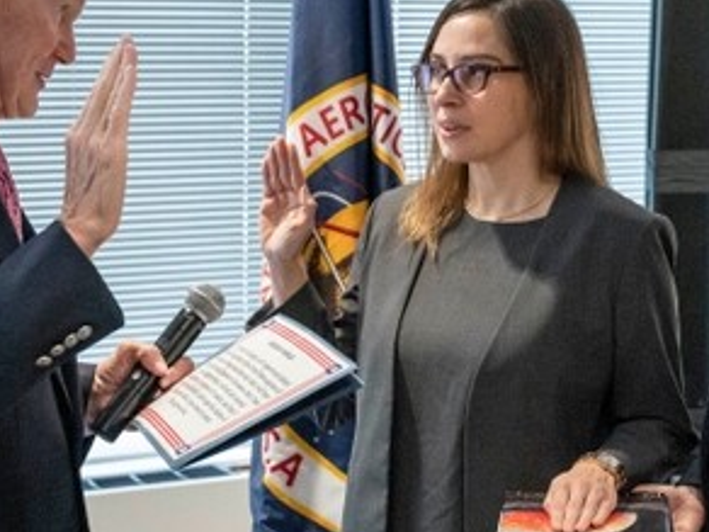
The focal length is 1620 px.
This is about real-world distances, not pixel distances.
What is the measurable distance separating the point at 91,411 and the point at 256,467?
3.86ft

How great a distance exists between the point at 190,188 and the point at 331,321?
1451 millimetres

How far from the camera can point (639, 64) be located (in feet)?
14.8

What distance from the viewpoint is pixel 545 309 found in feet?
7.20

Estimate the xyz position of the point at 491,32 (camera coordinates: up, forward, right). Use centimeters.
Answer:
(33, 230, 19)

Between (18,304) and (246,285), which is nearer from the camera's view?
(18,304)

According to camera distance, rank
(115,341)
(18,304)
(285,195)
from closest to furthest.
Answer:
(18,304)
(285,195)
(115,341)

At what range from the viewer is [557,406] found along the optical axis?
7.17ft

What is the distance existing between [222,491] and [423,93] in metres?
1.60

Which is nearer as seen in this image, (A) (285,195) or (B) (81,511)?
(B) (81,511)

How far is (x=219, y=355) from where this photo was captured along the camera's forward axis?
2050 millimetres

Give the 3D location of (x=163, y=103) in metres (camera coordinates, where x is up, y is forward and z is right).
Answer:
(0.38, 3.84, -0.45)

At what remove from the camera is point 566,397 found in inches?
86.1

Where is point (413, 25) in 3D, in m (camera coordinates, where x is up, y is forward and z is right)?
(0.61, 4.14, 0.15)

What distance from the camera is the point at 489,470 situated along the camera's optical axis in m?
2.18

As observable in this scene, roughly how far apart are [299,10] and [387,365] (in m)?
1.10

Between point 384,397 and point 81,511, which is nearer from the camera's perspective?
point 81,511

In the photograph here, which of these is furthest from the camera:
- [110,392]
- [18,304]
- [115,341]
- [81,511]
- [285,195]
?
[115,341]

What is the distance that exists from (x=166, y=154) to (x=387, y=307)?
5.42 ft

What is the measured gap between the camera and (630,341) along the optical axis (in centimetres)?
220

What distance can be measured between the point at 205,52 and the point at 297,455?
3.91ft

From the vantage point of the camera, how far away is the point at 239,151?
393cm

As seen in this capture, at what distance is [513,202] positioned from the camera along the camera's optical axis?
230 cm
